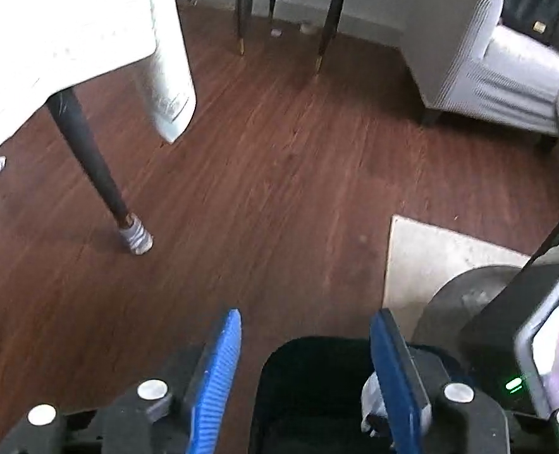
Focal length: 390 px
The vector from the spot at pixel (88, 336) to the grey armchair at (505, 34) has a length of 135.3 centimetres.
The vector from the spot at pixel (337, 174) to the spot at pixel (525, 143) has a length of 83.6 centimetres.
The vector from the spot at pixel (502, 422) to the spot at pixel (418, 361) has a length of 2.9 centimetres.
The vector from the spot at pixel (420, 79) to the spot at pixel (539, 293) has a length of 115.0 centimetres.
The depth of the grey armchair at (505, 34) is 95.4 centimetres.
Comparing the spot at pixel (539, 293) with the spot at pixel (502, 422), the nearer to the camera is the spot at pixel (502, 422).
